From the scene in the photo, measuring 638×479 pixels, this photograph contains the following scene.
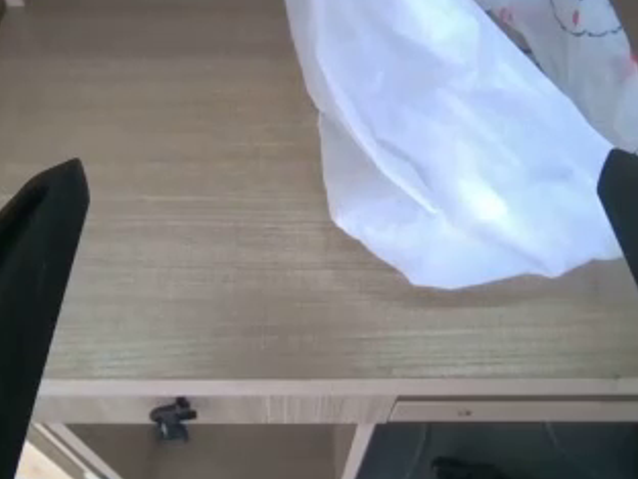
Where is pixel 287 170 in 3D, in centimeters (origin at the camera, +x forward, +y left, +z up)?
(47.0, 2.4, 4.7)

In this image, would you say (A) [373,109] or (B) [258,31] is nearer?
(A) [373,109]

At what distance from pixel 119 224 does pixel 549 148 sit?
268 millimetres

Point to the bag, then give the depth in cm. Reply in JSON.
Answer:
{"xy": [463, 93], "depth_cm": 38.7}

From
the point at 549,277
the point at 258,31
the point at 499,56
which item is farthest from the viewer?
the point at 258,31

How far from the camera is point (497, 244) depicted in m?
0.399

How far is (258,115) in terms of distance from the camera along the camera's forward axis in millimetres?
495

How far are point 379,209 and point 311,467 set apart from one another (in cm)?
63.0

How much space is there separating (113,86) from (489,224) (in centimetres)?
29.3

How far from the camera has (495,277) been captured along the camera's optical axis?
1.362 ft

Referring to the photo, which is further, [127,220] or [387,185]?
[127,220]

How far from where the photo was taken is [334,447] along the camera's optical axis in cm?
91.9

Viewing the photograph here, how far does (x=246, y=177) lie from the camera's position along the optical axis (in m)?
0.466

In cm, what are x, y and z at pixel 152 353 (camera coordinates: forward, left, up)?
(40.0, 9.9, -6.7)

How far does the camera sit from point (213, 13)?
549 millimetres

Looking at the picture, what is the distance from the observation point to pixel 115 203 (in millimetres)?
450

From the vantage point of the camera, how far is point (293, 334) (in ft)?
1.349

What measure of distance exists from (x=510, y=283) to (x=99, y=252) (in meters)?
0.261
